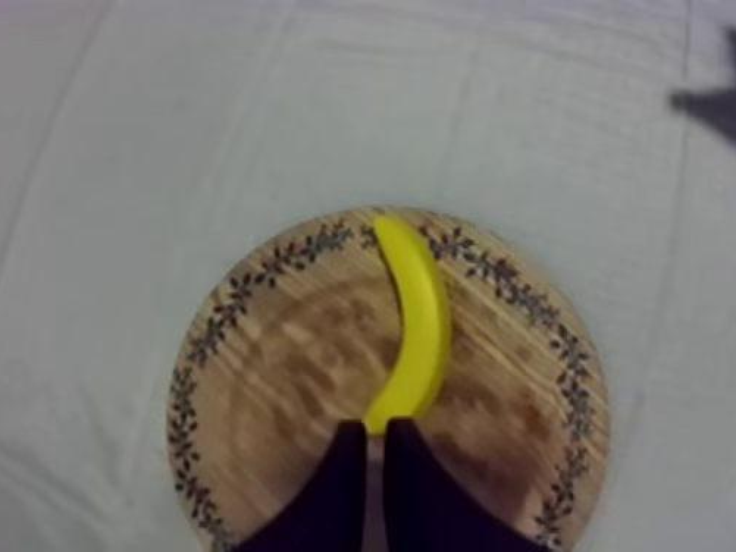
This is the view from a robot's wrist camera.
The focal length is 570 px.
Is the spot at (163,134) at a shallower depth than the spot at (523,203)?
No
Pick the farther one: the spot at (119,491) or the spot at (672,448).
Probably the spot at (119,491).
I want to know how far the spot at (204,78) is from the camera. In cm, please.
The camera is 45.1 centimeters from the spot at (204,78).
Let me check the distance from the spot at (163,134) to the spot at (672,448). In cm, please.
About 46.0 centimeters.
